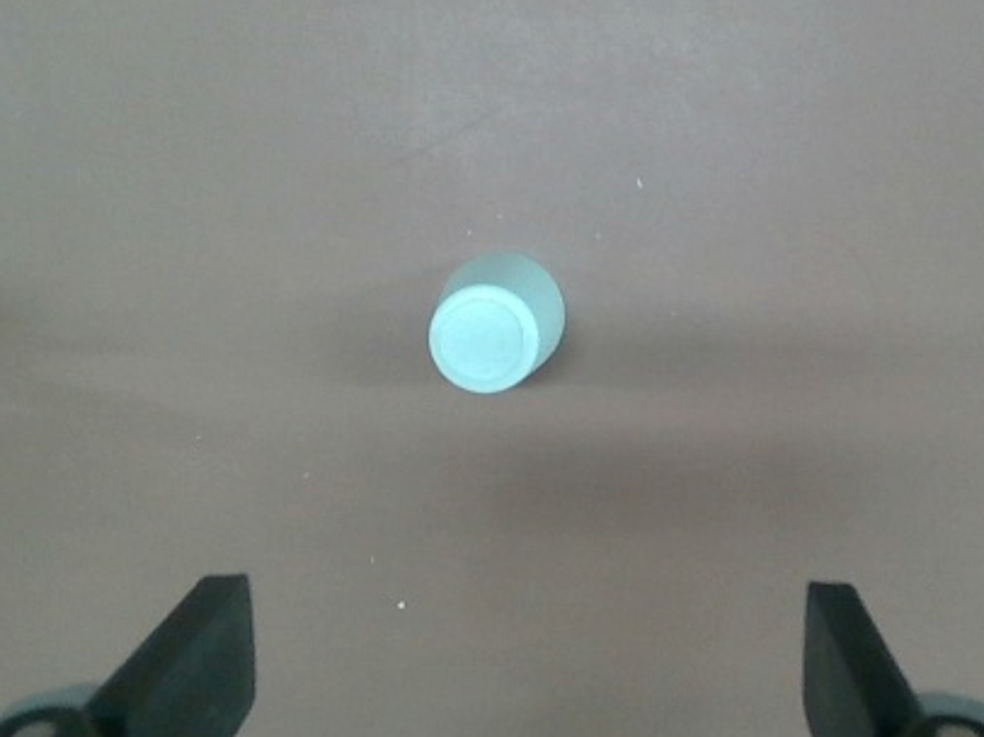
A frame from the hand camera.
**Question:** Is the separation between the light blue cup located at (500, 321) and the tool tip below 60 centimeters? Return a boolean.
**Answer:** true

